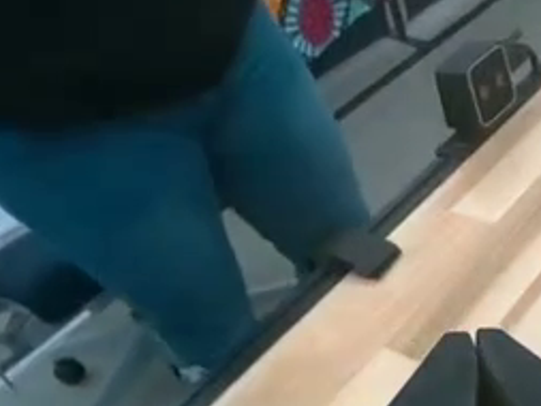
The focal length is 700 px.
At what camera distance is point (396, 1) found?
2843 millimetres

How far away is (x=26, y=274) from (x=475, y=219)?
0.919m

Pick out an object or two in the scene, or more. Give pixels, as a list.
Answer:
- person (107, 60)

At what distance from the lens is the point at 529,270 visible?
32.8 centimetres

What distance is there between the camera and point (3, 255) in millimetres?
1200

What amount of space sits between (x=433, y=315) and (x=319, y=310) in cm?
6.2

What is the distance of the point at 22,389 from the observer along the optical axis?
1685 millimetres

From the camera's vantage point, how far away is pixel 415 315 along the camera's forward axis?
332mm

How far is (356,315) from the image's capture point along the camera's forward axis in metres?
0.348

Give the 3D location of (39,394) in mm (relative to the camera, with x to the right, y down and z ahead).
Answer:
(-501, 429, 1657)

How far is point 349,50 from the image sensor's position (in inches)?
108.49

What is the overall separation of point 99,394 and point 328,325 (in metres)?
1.345

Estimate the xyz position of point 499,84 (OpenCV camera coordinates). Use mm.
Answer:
(151, -79, 445)

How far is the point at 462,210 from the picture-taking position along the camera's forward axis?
387mm
